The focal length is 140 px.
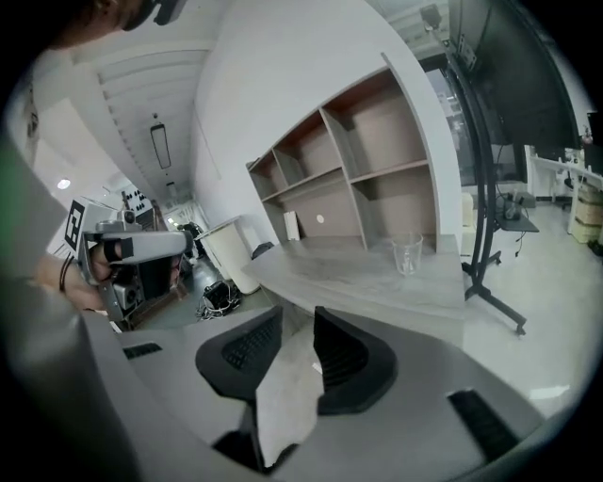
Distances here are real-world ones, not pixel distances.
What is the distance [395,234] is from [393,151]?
1.094 ft

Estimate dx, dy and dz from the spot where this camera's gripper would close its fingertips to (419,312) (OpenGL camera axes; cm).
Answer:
(25.4, -10.4, -12.2)

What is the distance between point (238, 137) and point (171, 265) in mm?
1232

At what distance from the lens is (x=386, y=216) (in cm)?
53.8

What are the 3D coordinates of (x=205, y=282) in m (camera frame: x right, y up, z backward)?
(-1.692, -0.800, -2.158)

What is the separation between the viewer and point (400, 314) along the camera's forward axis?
9.69 inches

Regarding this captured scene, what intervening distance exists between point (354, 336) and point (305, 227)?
885mm

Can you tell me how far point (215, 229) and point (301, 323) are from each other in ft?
3.703

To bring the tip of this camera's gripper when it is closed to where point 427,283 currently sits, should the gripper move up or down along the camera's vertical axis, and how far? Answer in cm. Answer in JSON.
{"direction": "down", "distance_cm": 6.3}

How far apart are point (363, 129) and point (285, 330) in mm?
1420

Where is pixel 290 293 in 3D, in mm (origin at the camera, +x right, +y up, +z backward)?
(-40, -192, -470)

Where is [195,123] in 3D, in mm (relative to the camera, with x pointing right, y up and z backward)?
(-1576, 1683, -1459)

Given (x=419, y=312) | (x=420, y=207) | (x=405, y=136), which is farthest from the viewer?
(x=420, y=207)

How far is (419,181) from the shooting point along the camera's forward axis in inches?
15.24

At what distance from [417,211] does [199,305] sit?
229.6cm

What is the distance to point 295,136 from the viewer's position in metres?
0.567

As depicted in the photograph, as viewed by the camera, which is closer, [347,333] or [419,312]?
[347,333]

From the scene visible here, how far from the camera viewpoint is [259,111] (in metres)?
0.694

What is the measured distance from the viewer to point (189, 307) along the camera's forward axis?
1.540 meters

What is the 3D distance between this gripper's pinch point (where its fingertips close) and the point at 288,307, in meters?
1.068

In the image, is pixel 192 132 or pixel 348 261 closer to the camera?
pixel 348 261

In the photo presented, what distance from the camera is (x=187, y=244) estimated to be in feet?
0.414

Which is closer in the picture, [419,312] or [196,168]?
[419,312]

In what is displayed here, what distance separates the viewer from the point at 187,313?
1411mm

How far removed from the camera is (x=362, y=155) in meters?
0.485

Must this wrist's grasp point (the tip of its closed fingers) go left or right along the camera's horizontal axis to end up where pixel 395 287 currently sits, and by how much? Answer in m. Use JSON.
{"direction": "right", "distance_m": 0.248}

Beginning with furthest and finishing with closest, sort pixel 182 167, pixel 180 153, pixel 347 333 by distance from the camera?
pixel 182 167, pixel 180 153, pixel 347 333
